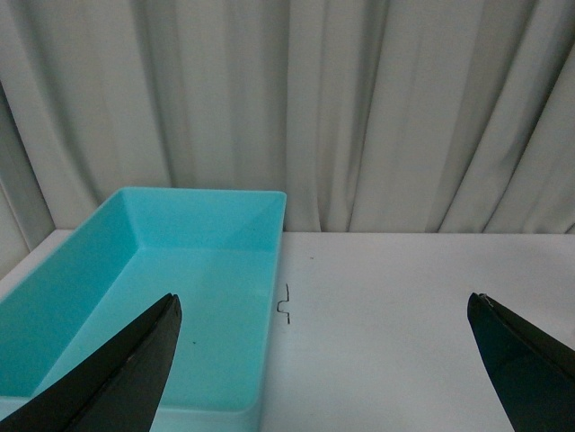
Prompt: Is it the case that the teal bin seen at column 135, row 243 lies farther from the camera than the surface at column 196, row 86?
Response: yep

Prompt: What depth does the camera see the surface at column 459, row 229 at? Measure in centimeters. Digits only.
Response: 61.1

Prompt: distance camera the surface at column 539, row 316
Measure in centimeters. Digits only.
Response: 45.0

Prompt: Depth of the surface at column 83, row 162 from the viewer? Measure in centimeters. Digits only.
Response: 54.7

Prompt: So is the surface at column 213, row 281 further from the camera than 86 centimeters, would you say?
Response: nope

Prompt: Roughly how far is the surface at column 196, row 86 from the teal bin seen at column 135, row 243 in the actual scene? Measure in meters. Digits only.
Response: 0.251

